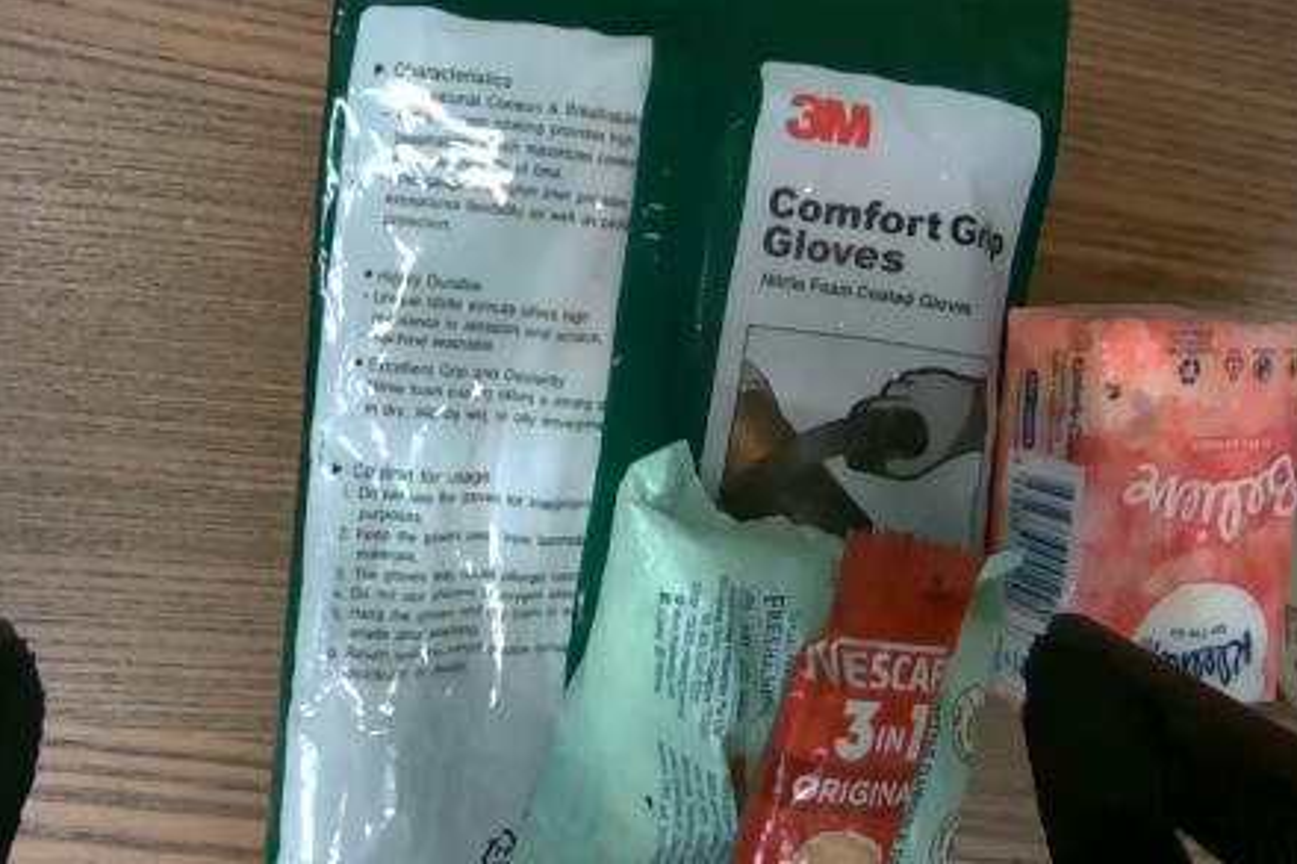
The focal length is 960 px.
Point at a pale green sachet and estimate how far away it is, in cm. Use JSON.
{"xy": [717, 582], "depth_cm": 14.2}
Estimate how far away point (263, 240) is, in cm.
17.4
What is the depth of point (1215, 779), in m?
0.069
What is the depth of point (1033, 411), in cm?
17.4
